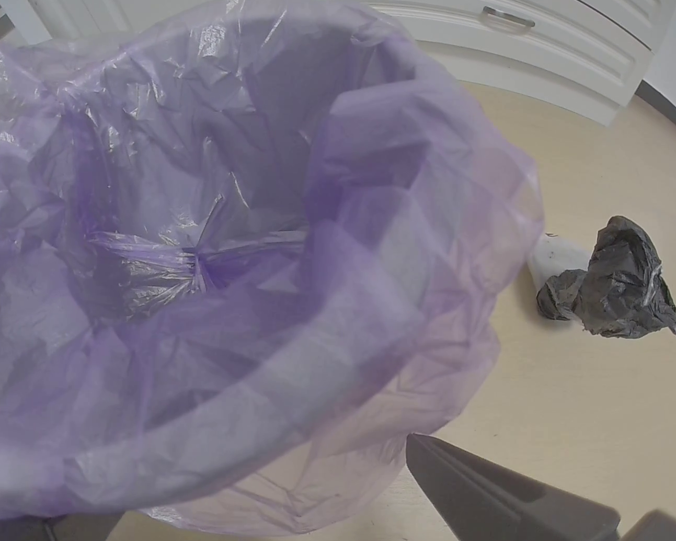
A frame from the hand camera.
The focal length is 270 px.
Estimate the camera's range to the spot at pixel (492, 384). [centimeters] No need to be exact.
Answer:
26 centimeters
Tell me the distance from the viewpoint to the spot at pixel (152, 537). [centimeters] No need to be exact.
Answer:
16 centimeters
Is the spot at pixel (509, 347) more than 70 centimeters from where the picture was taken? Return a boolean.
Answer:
false
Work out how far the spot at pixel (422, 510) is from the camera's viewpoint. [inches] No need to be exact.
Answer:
8 inches
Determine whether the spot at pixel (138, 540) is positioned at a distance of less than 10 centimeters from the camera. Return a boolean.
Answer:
false
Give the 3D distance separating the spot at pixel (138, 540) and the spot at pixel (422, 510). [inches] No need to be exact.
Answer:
12 inches
